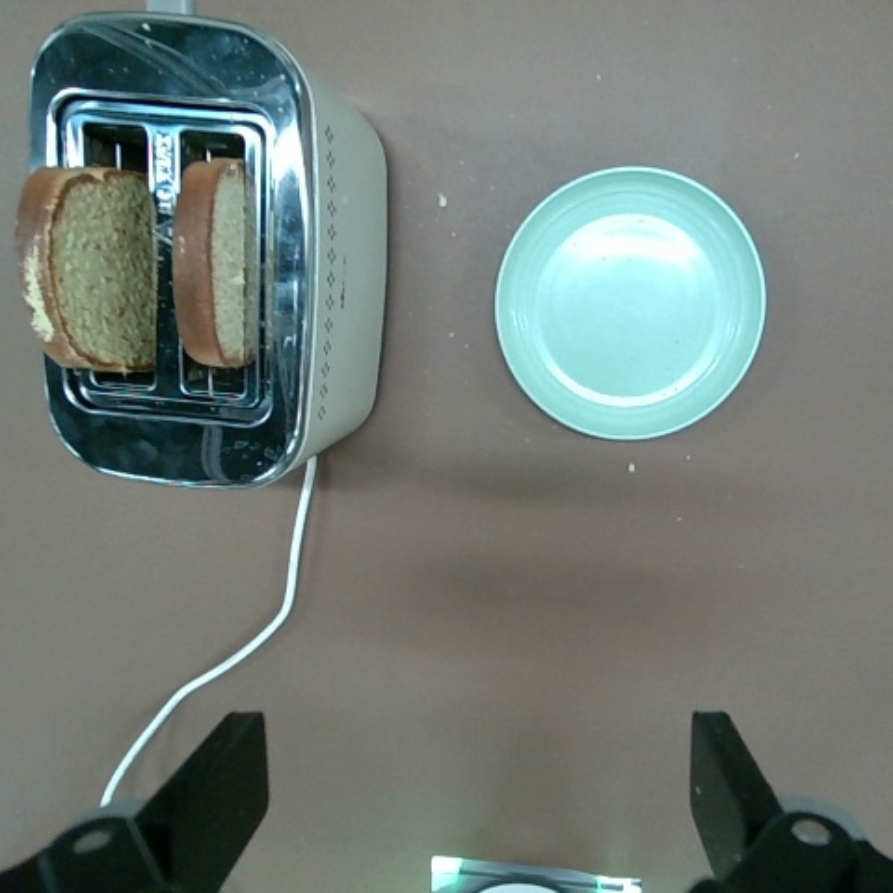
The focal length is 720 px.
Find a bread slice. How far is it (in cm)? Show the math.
Location: (84, 218)
Opposite edges: (85, 168), (85, 367)
Size in pixels = 367 - 168 = 199 px
Real size ≈ 9.9 cm
Distance from the camera = focal length · real size / size in pixels = 720 · 9.9 / 199 = 35.8 cm
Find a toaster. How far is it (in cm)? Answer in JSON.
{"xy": [151, 93], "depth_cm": 36.4}
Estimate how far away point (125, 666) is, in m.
0.64
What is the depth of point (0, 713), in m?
0.66
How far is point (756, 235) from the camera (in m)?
0.54
